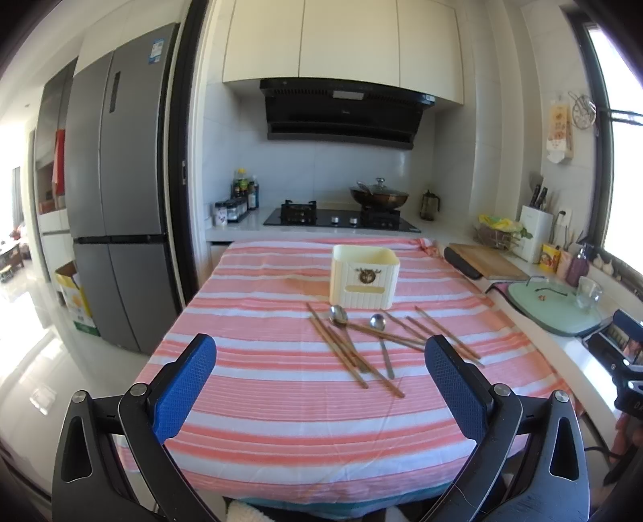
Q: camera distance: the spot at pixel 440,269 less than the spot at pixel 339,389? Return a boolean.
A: False
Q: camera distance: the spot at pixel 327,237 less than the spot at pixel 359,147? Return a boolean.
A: True
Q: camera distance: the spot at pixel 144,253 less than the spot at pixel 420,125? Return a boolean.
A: True
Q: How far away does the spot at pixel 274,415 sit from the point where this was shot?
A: Roughly 0.319 meters.
